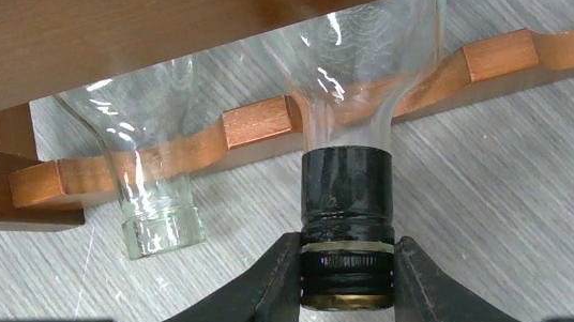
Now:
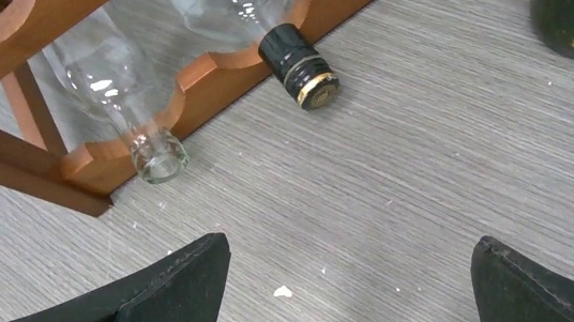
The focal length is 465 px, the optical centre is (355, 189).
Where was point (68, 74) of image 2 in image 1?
hidden
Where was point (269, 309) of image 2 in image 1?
out of view
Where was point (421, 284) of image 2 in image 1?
out of view
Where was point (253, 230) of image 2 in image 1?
out of view
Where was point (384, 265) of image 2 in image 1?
out of view
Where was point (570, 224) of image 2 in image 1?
out of view
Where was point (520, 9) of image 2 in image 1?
out of view
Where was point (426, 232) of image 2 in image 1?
out of view
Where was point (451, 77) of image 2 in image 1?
out of view
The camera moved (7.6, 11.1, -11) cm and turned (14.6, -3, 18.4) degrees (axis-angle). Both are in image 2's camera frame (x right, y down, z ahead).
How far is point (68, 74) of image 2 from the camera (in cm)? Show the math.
In image 1: hidden, so can't triangulate
Estimated depth ≈ 28.5 cm
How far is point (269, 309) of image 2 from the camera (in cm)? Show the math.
In image 1: out of view, so can't triangulate
Estimated depth ≈ 27.1 cm
